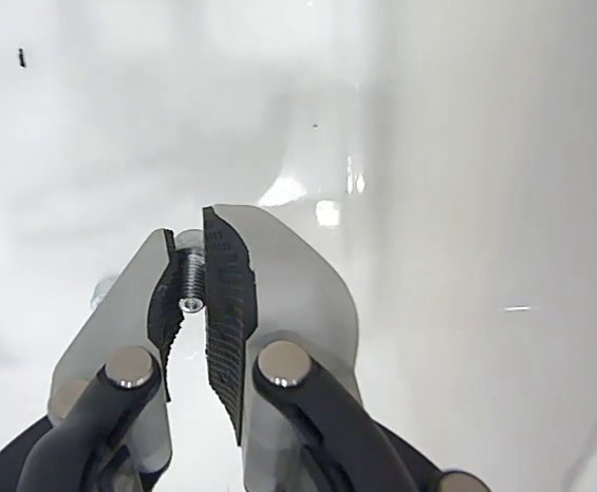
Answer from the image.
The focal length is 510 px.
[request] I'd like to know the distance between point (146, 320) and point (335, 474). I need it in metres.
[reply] They're about 0.046 m apart.
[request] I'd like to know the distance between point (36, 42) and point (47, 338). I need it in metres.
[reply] They're about 0.112 m apart.
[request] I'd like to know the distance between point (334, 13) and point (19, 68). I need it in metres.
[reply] They're about 0.076 m apart.
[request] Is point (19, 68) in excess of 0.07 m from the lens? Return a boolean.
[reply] true
